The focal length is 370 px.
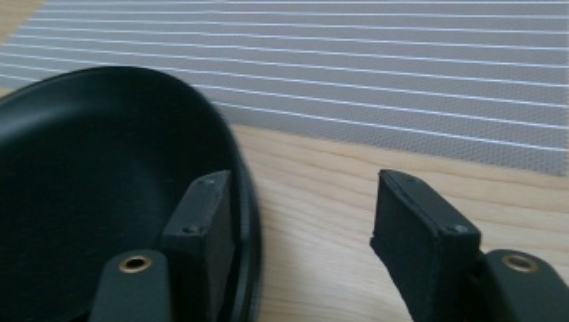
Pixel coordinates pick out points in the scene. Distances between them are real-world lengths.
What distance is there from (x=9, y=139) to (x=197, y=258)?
7.48 inches

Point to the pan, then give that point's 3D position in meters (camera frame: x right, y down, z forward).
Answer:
(70, 204), at (-0.111, 0.022, 0.184)

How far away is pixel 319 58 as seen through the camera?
0.23 metres

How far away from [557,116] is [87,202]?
8.89 inches

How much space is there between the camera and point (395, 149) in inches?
6.95

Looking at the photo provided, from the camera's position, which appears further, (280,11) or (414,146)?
(280,11)

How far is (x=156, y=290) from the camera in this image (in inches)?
2.36

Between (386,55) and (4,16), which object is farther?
(4,16)

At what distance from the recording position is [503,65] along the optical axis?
0.19 meters

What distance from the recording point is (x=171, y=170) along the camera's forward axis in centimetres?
17.4

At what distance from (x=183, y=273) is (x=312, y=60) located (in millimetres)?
180

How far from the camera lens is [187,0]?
307mm

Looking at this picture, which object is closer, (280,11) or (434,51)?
(434,51)

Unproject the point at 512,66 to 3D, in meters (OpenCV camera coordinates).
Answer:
(0.113, -0.047, 0.188)

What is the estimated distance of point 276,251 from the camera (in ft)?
0.53

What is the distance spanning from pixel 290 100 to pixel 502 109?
0.10 meters

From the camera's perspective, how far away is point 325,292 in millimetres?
145

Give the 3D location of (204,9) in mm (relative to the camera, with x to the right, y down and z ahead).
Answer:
(-64, -119, 292)
